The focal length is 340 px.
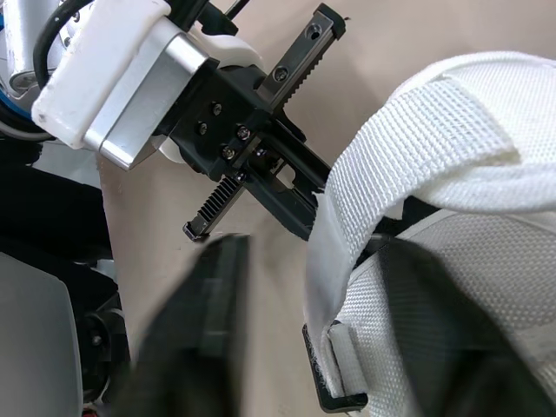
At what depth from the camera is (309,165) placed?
0.438 feet

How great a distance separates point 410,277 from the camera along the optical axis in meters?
0.075

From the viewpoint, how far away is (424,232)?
0.101 meters

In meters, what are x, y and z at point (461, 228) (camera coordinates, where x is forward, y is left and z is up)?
(0.096, -0.053, -0.006)

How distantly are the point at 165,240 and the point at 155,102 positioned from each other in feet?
0.563

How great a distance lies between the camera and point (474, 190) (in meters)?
0.063

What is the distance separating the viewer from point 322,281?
8.4 cm

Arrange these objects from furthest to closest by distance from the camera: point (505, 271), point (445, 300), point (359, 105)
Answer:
1. point (359, 105)
2. point (505, 271)
3. point (445, 300)

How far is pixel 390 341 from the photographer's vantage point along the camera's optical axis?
86mm

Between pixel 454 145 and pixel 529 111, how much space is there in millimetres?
16

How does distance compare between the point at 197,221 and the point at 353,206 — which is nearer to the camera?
the point at 353,206

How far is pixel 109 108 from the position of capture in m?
0.088

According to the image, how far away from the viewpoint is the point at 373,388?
92 millimetres

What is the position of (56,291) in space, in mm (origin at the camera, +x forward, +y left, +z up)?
(281, 186, -69)

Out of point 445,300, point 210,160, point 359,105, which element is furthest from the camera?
point 359,105

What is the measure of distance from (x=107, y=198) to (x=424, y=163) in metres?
0.294

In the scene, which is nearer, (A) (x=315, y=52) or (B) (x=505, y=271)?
(B) (x=505, y=271)

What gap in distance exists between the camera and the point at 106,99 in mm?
87

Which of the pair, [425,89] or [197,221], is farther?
[197,221]

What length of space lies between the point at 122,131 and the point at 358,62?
0.152 meters

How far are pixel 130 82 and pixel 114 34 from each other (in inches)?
0.44

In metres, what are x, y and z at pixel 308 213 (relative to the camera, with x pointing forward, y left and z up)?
(0.134, -0.012, -0.002)

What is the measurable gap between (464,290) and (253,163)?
9.2 centimetres
